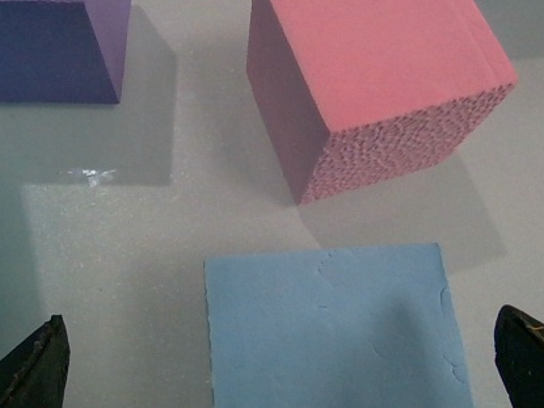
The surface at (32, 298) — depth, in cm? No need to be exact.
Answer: Roughly 18 cm.
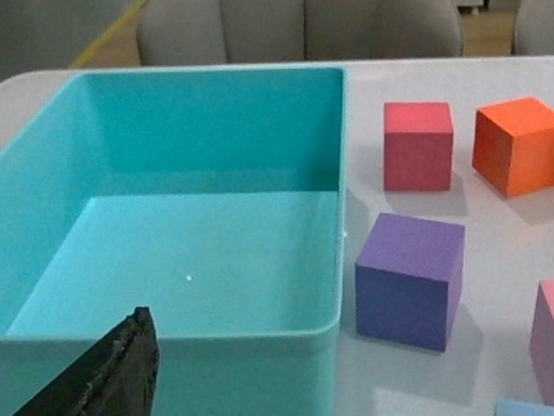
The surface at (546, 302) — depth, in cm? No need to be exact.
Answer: Roughly 37 cm.
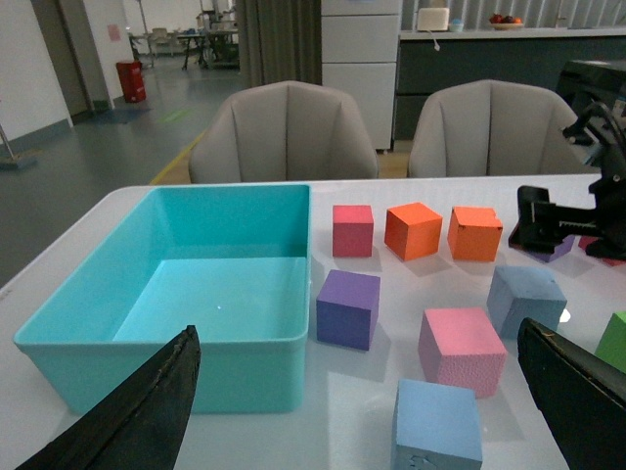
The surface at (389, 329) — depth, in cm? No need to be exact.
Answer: Roughly 46 cm.
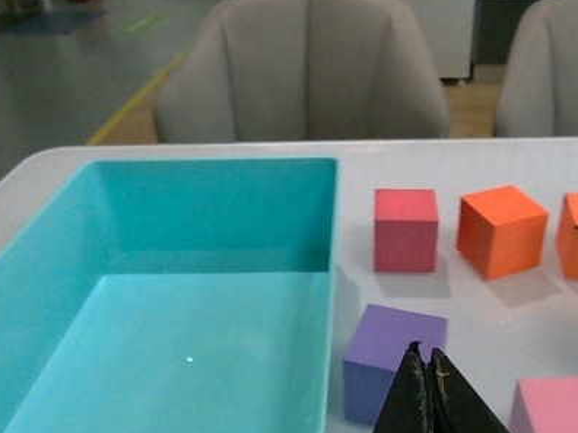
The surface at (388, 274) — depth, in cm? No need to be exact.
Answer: Roughly 55 cm.
